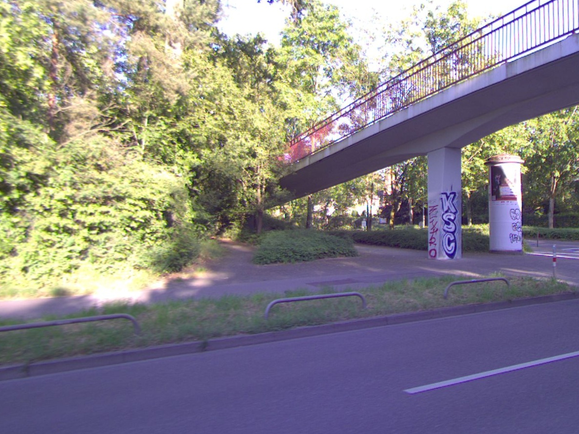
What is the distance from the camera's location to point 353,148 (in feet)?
65.9

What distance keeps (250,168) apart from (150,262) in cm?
1347

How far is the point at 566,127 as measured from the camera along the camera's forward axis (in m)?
38.6

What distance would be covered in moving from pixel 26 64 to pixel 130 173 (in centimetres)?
324

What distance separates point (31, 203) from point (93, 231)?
143 cm

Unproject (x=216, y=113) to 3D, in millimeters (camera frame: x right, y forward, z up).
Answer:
(-2576, 18004, 3648)

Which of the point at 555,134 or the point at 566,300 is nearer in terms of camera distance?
the point at 566,300

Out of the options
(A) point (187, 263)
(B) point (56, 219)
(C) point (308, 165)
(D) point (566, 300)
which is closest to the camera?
(D) point (566, 300)

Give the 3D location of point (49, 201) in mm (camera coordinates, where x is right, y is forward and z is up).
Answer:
(-5166, 11317, 327)

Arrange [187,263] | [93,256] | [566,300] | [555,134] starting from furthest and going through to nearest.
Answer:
[555,134] > [187,263] > [93,256] > [566,300]

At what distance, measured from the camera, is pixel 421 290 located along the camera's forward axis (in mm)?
9308

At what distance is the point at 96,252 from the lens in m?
11.9

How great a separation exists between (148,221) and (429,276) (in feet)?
25.2

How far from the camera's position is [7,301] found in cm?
964

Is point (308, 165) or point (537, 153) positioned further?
point (537, 153)

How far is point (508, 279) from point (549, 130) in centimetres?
4155

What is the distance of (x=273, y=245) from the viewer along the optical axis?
16.3 meters

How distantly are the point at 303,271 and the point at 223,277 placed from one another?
7.12ft

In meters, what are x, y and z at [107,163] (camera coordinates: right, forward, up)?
(-4.30, 12.29, 1.24)

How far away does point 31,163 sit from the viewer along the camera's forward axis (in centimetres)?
1064

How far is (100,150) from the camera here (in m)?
11.9

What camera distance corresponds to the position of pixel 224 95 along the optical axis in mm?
19256

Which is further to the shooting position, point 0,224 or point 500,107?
point 500,107
